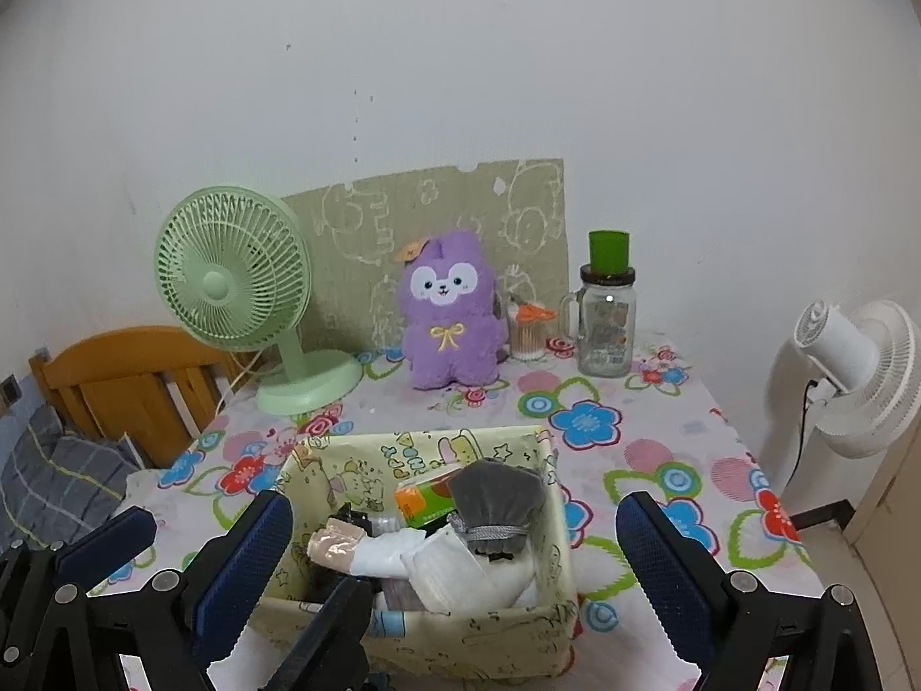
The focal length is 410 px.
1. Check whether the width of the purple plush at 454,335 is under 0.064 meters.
No.
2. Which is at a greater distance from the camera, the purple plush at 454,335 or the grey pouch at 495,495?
The purple plush.
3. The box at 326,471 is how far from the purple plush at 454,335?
0.265 meters.
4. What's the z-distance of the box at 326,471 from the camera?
0.324 meters.
